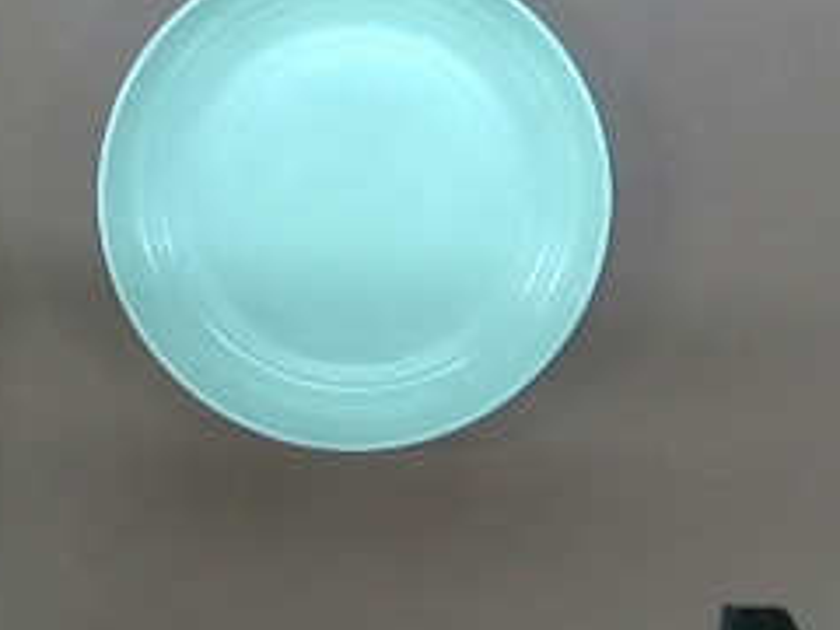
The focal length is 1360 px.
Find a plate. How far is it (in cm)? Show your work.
Location: (351, 155)
Edges: (99, 196), (610, 196)
Size in pixels = 610 - 99 = 511 px
Real size: about 19.8 cm
Depth = focal length * real size / size in pixels = 1360 * 19.8 / 511 = 52.7 cm
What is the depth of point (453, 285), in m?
0.545
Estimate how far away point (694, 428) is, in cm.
55.6
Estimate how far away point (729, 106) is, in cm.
54.6
